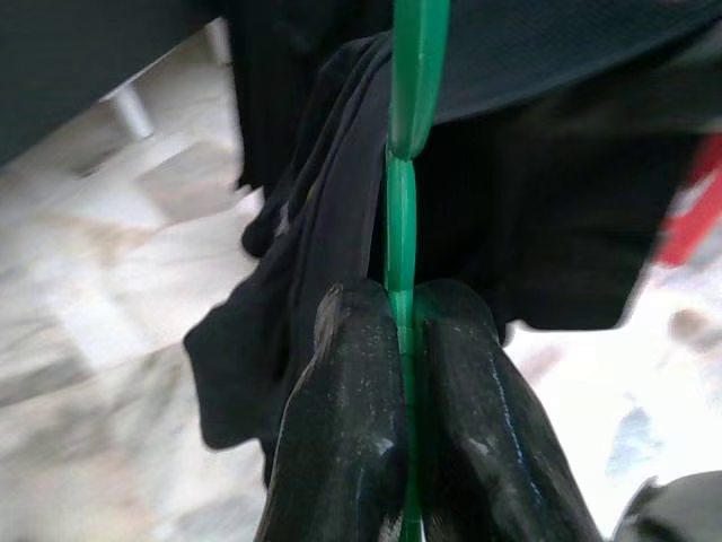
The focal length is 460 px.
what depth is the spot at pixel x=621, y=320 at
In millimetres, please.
about 197 mm
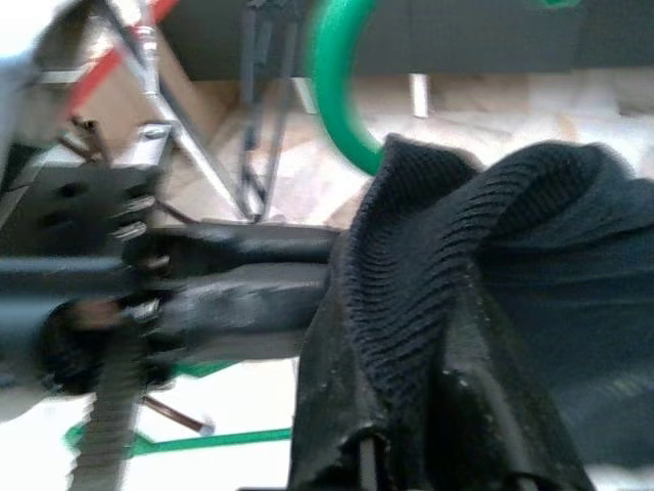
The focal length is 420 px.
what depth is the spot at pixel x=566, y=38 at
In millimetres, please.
about 883 mm
